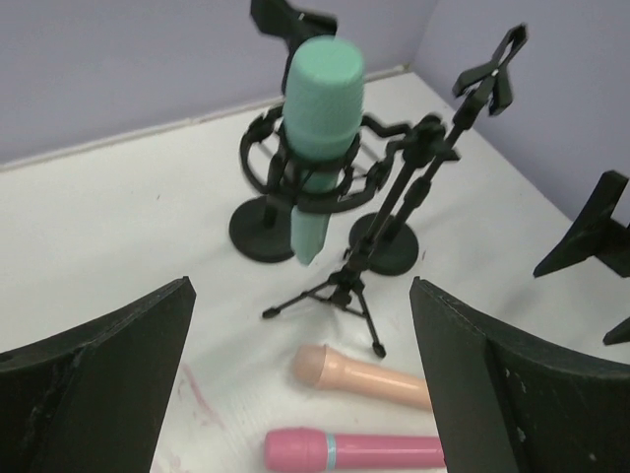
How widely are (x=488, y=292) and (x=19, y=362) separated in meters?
0.61

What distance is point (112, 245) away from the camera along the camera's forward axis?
504 millimetres

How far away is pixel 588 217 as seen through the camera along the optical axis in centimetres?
38.5

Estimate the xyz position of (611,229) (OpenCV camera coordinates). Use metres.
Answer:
(0.302, -0.012, 0.392)

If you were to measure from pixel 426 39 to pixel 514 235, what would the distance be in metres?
0.50

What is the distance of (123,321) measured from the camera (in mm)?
101

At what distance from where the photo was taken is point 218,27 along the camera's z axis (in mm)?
570

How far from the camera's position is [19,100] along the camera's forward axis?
49.0 cm

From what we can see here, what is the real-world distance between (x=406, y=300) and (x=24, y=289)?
0.49 metres

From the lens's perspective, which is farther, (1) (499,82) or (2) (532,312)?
(2) (532,312)

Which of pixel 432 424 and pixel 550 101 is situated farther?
pixel 550 101

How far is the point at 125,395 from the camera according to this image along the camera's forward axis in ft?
0.32

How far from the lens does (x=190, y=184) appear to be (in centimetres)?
58.5

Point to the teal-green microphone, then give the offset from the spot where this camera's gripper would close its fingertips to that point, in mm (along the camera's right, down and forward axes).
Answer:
[319, 113], offset (7, -87, 58)

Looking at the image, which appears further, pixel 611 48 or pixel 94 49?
pixel 611 48

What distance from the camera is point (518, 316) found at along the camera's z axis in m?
0.58

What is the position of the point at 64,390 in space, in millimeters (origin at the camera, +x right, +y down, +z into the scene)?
(-50, 29, 75)

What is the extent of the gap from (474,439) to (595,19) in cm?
78.1
